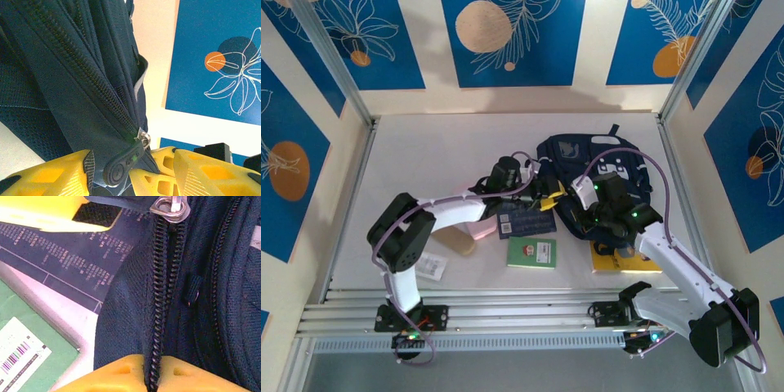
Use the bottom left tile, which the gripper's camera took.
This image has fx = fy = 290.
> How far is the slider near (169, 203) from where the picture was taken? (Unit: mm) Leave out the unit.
88
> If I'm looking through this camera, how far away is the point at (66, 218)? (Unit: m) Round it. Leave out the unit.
0.11
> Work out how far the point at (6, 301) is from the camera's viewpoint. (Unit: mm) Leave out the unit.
239
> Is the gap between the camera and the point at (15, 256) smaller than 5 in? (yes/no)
No.
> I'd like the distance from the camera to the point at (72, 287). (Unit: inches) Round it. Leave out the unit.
10
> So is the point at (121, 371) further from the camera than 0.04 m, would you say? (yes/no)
Yes.
